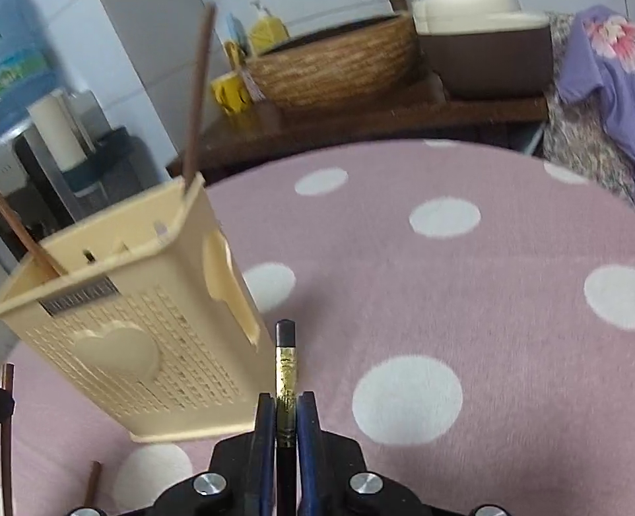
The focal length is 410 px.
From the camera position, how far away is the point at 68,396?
0.33m

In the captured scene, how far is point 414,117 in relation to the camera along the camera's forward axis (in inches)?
25.73

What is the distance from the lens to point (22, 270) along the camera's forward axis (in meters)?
0.21

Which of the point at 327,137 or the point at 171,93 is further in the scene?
the point at 171,93

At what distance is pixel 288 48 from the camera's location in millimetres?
916

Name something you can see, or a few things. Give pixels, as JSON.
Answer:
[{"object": "black gold-banded chopstick", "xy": [286, 509]}]

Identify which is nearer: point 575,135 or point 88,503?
point 88,503

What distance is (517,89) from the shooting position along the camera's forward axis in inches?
22.13

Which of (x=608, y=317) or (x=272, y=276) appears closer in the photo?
(x=608, y=317)

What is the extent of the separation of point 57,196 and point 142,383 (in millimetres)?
733

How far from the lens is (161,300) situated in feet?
0.59

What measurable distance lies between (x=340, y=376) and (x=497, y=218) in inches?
8.34

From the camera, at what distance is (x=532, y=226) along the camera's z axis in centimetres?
33.1

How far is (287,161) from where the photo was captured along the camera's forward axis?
61.3 cm

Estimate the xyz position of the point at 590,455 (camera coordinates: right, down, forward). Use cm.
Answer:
(15.5, 10.2, 16.7)

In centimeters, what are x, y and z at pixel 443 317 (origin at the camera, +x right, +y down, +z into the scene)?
(9.2, 4.2, 28.3)

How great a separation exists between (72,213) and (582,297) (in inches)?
36.47
